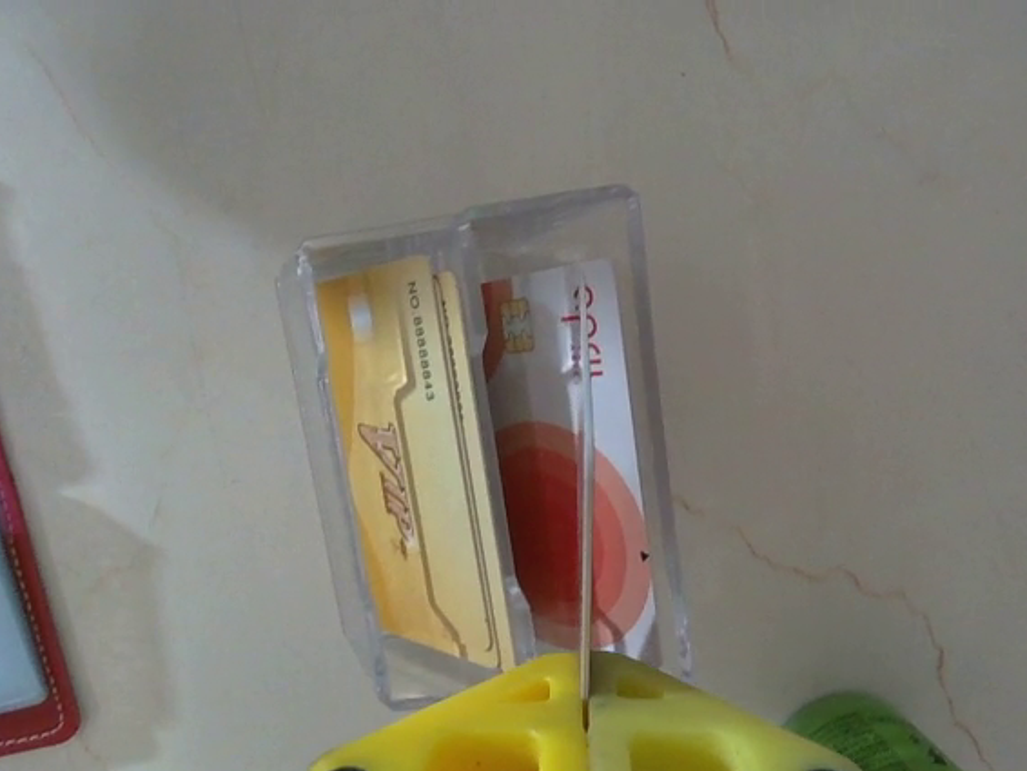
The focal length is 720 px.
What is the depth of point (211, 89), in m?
0.176
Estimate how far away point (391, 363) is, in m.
0.154
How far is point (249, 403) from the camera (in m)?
0.188
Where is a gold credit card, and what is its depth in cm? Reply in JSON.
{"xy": [391, 318], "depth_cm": 15.1}
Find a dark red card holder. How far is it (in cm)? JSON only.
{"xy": [44, 724], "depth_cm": 19.0}
